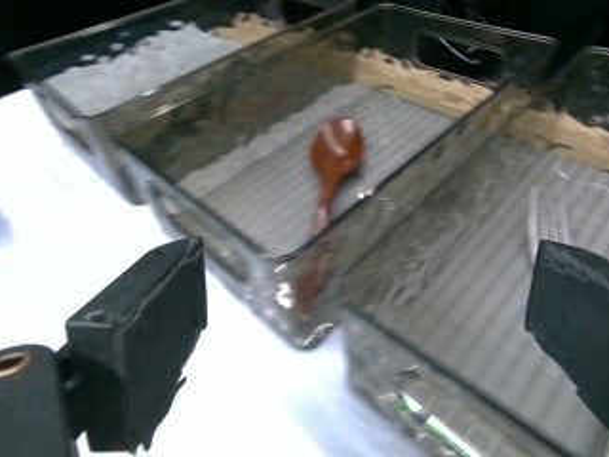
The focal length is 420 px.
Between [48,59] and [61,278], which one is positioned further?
[48,59]

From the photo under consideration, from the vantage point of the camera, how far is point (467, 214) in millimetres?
241

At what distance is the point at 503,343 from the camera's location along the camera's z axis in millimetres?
204

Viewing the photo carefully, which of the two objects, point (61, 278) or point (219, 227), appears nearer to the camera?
point (219, 227)

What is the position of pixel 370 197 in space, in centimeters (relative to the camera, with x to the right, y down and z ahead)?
(2.9, -1.4, 18.2)

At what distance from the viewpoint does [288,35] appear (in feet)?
1.099

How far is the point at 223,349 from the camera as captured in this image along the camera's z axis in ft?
0.731

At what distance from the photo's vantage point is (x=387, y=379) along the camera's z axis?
0.159 meters

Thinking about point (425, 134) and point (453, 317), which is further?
point (425, 134)

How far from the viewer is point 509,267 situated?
236mm

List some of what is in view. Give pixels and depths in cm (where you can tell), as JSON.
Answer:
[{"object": "red-brown spoon", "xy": [335, 160], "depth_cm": 30.2}, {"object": "smoky-grey see-through bin", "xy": [210, 202]}]

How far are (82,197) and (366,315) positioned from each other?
280 mm

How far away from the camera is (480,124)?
23.2 cm

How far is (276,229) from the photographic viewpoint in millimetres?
281

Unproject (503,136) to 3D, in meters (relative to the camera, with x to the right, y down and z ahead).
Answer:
(0.108, -0.050, 0.219)

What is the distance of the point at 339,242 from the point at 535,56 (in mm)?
227

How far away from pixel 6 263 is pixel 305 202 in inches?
8.22

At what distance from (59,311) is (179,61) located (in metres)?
0.294
